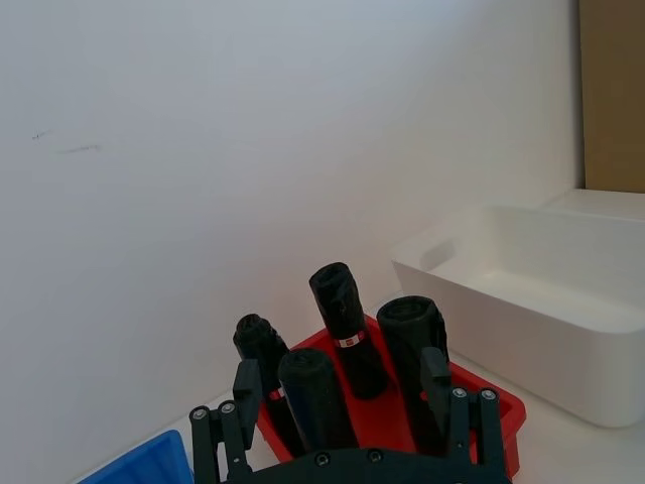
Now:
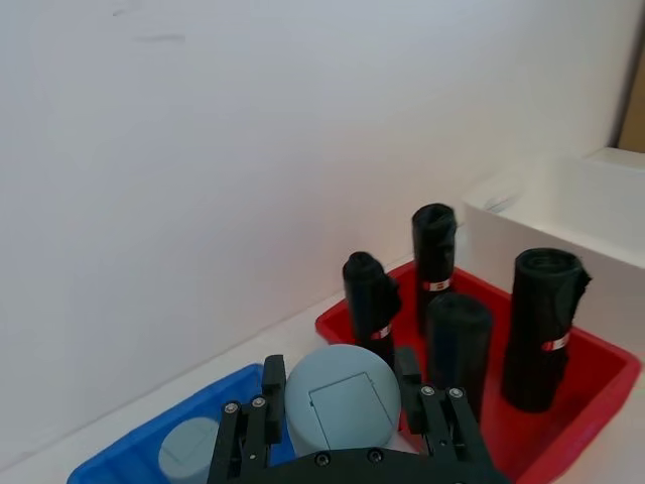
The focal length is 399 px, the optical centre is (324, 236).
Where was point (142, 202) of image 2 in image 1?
[73, 285]
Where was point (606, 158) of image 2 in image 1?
[572, 199]
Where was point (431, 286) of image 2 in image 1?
[341, 343]
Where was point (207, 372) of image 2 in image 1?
hidden
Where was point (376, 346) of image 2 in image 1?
[278, 406]
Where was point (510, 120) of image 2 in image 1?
[451, 175]
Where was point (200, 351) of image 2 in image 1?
[144, 423]
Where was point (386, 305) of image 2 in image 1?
[277, 363]
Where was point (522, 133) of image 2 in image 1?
[468, 185]
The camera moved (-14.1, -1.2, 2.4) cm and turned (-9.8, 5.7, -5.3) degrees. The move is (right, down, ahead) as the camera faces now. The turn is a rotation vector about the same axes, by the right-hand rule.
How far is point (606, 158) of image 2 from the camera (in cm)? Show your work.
Same point in image 1: (572, 199)
Lens distortion: small
Without the rotation = (572, 199) rotated by (9.8, -5.7, 5.3) degrees = (531, 153)
Parallax in x = 531 - 606 = -75 px
Pixels from centre = 531 - 324 = 207 px
Depth = (focal length * move right - pixels from centre * move ahead) / parallax = (399 * (-14.1) - 207 * 2.4) / (-75) = (-5625.9 - 496.8) / (-75) = -6122.7 / (-75) = 81.6 cm
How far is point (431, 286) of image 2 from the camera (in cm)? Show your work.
Same point in image 1: (341, 343)
Lens distortion: small
Without the rotation = (341, 343) rotated by (9.8, -5.7, 5.3) degrees = (295, 272)
Parallax in x = 295 - 431 = -136 px
Pixels from centre = 295 - 324 = -29 px
Depth = (focal length * move right - pixels from centre * move ahead) / parallax = (399 * (-14.1) - (-29) * 2.4) / (-136) = (-5625.9 - (-69.6)) / (-136) = -5556.3 / (-136) = 40.9 cm
